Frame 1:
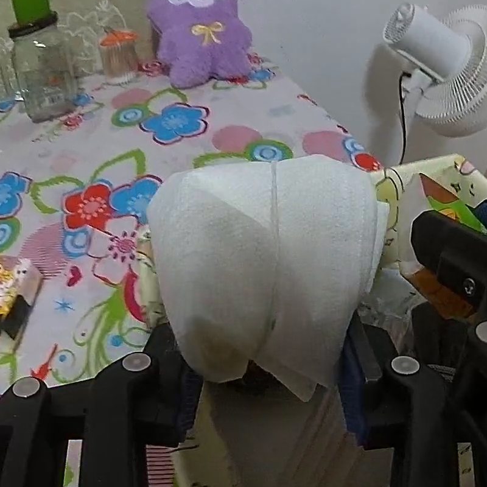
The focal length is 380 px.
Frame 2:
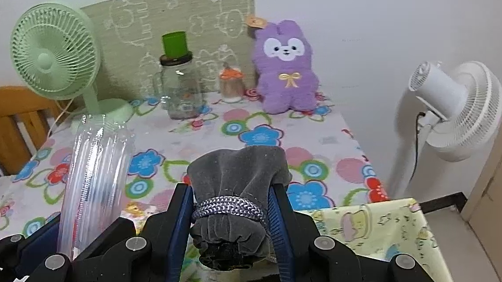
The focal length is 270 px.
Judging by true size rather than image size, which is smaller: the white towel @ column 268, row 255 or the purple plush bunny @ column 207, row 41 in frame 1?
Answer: white towel
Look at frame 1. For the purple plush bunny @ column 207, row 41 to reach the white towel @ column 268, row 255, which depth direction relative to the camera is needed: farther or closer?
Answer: closer
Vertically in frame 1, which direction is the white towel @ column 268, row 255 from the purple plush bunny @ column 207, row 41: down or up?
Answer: down
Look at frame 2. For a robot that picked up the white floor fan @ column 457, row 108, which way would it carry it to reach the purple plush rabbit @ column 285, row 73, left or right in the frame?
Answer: left
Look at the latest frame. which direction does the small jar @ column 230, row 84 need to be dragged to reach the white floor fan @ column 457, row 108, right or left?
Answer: right
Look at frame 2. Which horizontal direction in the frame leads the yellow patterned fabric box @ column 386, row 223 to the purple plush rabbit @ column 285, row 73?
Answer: left
